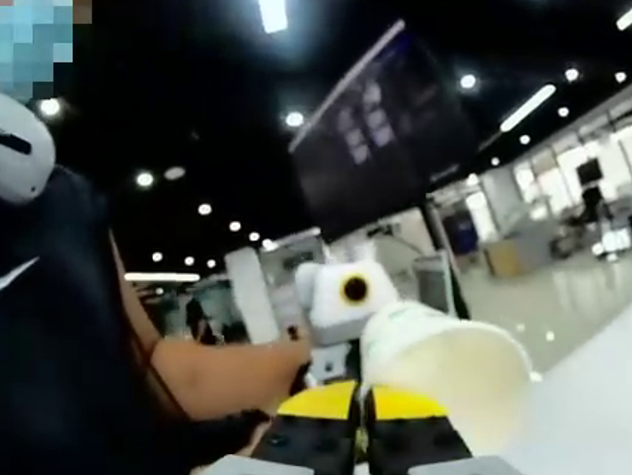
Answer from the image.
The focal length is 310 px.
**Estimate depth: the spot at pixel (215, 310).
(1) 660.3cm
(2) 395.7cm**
1

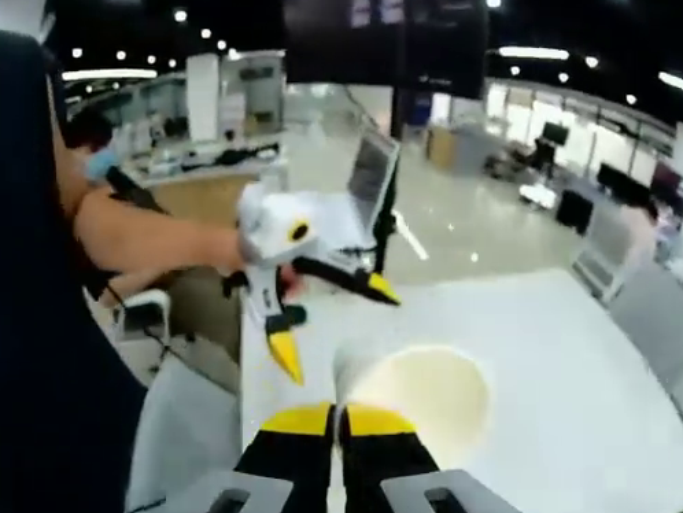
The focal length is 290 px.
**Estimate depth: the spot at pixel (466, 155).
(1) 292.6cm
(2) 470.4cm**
2

